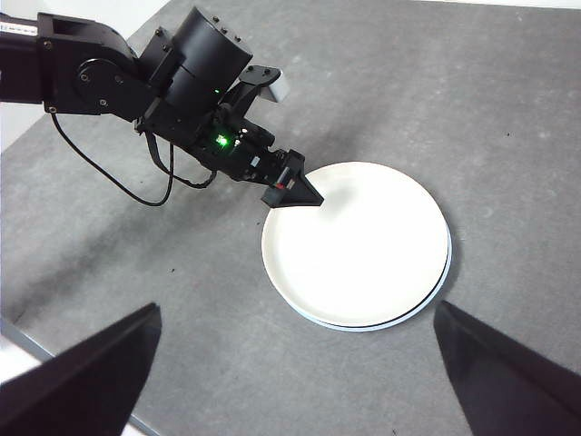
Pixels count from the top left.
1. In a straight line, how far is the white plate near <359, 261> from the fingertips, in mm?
348mm
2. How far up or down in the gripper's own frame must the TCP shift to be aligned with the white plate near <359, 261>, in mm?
down: 143mm
